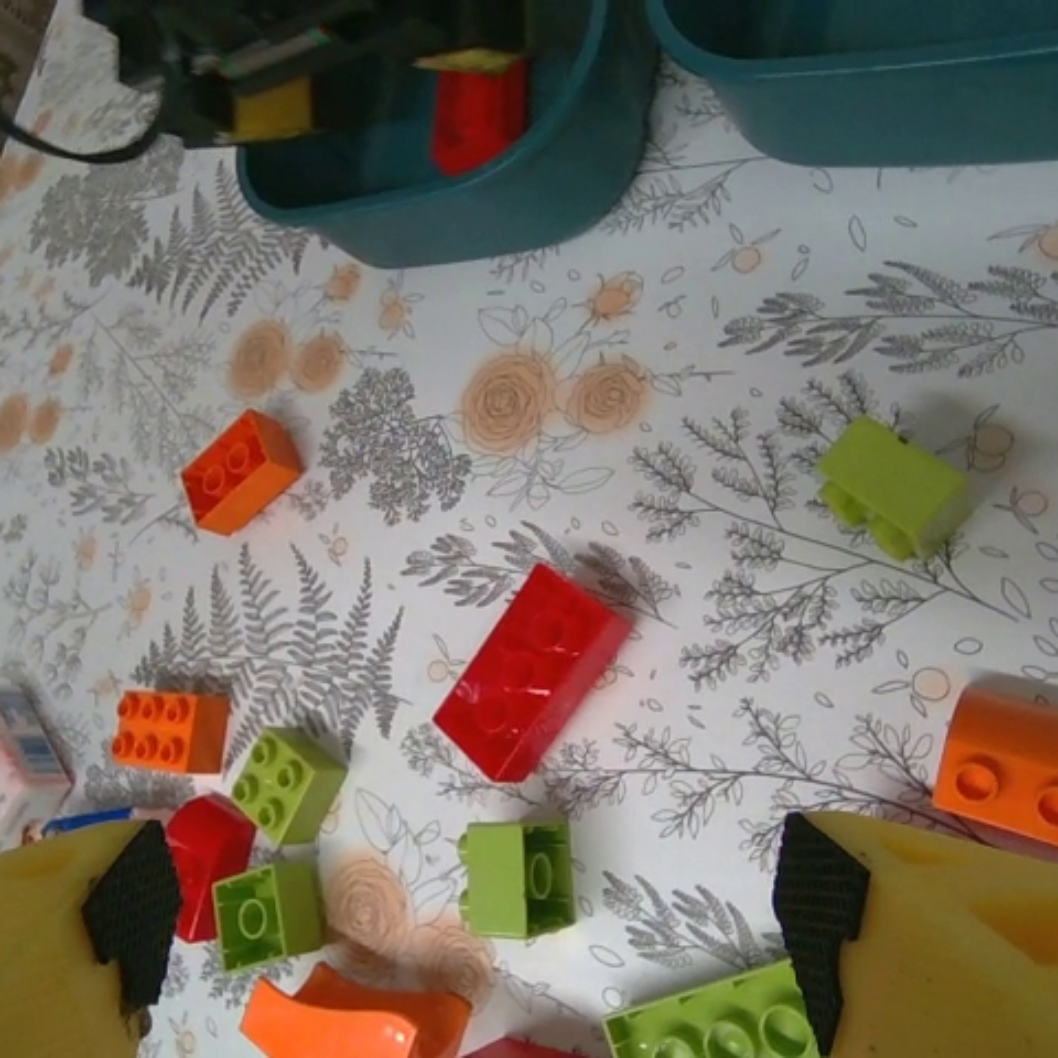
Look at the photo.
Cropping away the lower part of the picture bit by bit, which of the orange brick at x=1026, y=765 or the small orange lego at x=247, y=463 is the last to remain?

the small orange lego

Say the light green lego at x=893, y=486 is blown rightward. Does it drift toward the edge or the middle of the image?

the edge

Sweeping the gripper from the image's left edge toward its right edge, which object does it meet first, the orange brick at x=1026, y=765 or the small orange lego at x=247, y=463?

the small orange lego

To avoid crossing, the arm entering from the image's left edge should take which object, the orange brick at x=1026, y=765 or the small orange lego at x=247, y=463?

the small orange lego

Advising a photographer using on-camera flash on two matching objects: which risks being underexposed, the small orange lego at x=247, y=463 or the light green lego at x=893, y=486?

the small orange lego

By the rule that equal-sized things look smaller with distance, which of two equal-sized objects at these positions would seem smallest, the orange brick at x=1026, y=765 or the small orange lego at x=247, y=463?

the small orange lego

